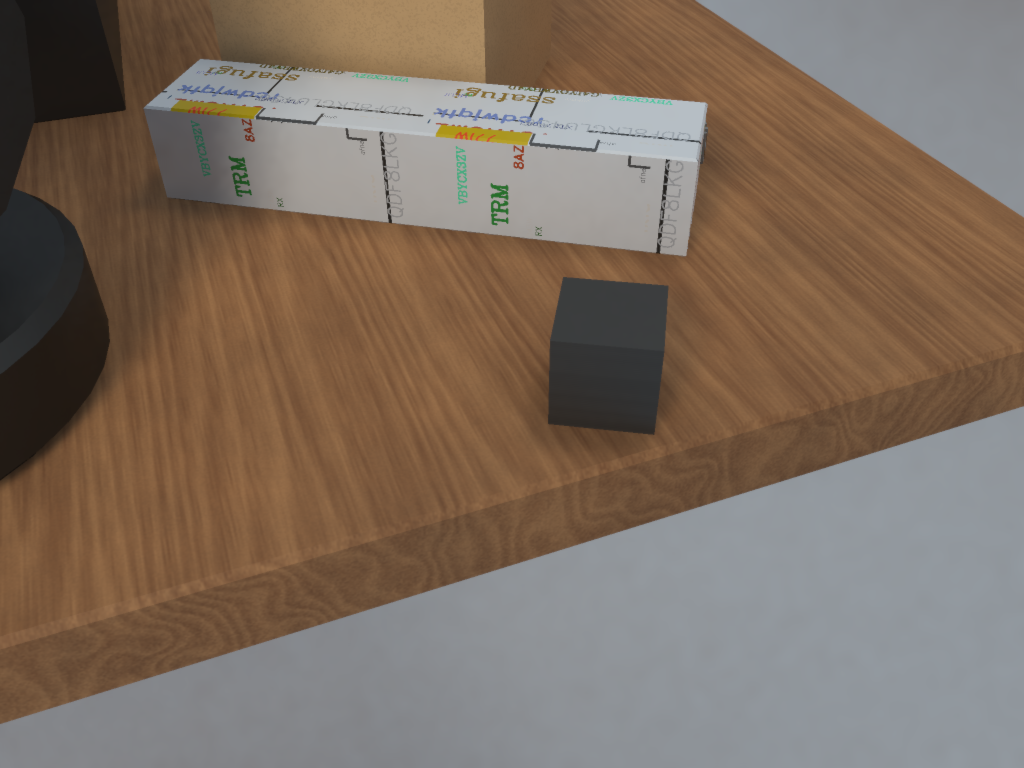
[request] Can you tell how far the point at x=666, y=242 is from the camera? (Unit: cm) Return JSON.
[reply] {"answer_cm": 33.1}
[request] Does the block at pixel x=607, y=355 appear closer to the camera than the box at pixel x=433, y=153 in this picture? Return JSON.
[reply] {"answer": true}
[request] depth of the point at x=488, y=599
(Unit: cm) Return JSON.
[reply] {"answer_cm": 137.0}
